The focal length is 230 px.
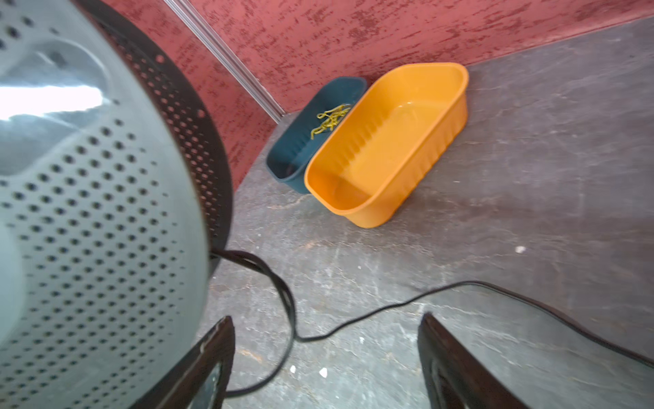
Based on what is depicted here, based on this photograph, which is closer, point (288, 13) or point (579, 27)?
point (579, 27)

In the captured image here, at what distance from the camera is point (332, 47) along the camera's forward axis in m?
0.50

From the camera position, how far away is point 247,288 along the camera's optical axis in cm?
43.0

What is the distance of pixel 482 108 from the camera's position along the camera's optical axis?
0.32m

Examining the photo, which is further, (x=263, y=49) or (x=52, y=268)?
(x=263, y=49)

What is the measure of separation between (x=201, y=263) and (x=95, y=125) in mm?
53

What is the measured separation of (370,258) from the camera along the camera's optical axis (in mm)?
309

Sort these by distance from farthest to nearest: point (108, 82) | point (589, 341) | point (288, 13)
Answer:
1. point (288, 13)
2. point (589, 341)
3. point (108, 82)

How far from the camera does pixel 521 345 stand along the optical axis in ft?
0.61

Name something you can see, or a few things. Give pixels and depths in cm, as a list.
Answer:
- spool [89,212]: 7.6 cm

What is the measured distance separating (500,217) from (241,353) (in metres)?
0.40

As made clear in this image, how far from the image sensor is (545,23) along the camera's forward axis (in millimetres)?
314

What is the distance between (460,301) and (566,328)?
0.07 meters

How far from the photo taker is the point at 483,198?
26.0 cm

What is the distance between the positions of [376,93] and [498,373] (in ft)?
1.22

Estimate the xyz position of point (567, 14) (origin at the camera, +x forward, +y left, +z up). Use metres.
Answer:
(0.298, -0.317, 0.223)

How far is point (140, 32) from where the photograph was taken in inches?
4.48

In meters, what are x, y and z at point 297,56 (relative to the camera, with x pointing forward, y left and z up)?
(0.571, 0.064, 0.331)
